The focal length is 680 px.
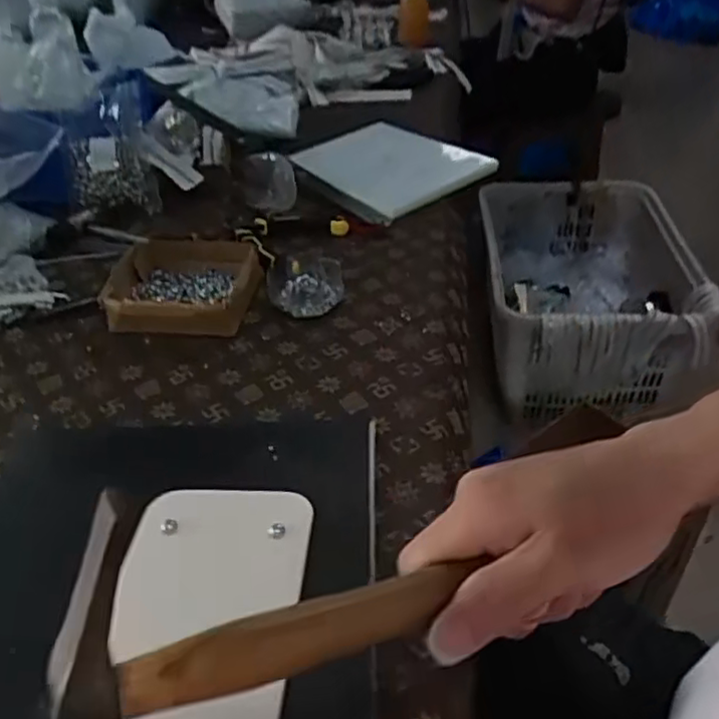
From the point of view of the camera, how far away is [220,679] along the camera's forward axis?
0.241 metres

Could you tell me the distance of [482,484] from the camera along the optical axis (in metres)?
0.295

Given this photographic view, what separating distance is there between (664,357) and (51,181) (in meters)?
1.216

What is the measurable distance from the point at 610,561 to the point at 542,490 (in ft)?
0.131

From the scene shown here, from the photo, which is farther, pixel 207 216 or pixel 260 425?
pixel 207 216

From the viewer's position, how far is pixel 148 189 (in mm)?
847

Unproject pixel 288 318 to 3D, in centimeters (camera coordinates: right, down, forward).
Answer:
(-7.1, -4.1, 68.3)

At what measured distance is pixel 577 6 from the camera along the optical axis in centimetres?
192.0

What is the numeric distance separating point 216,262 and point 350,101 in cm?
58.0

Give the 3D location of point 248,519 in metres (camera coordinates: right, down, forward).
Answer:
(-0.077, 0.111, 0.471)

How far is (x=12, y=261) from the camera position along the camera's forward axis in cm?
72.5

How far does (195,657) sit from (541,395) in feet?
4.507

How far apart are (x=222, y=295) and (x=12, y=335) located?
204 mm

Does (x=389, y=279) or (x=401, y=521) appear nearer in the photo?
(x=401, y=521)

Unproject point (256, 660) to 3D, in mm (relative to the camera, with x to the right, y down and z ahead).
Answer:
(-37, 108, 246)

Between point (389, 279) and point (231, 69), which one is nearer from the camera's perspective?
point (389, 279)

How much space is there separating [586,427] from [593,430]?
0.048 ft

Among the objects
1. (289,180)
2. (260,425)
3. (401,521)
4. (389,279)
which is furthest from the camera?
(289,180)

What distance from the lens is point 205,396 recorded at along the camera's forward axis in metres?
0.590

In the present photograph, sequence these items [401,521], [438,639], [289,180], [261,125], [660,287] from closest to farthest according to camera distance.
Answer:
[438,639]
[401,521]
[289,180]
[261,125]
[660,287]

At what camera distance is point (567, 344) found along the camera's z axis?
1.418m

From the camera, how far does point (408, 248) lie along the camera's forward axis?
0.801 meters

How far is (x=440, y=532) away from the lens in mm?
296
